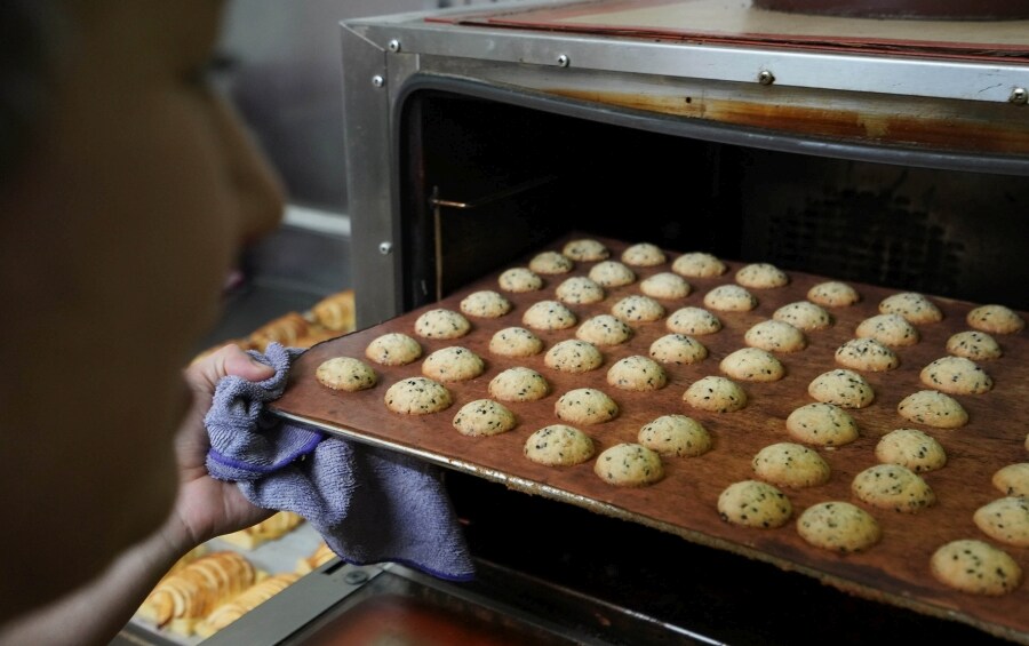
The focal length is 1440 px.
Find out if the spot at pixel (140, 188) is farther than 20 centimetres from the camera
=> yep
Compute the depth of the spot at pixel (693, 62) in camera coordinates. Give it in centimeters. A rough figure will do.
=> about 77 centimetres
Which is the more faraway one, the spot at pixel (116, 310) or the cookie at (975, 567)?
=> the cookie at (975, 567)
How far does the camera sit from the spot at pixel (486, 44) (centimeters)? A rough figure will do.
=> about 84 centimetres
How far do you reckon the spot at pixel (486, 44) is from the cookie at (975, 567) (centimeters)? A rough figure will do.
=> about 39 centimetres
